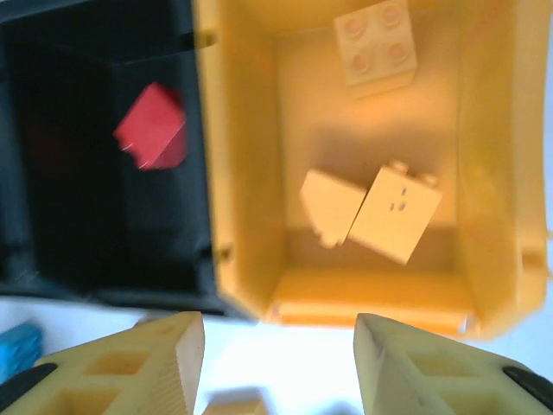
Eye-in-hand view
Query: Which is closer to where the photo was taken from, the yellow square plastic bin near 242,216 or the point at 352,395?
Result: yellow square plastic bin near 242,216
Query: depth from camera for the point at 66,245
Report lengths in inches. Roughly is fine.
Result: 8
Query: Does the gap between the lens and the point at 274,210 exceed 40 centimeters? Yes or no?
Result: No.
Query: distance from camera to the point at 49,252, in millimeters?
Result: 192
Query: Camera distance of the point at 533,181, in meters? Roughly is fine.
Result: 0.11
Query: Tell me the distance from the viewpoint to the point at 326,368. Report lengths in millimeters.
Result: 225
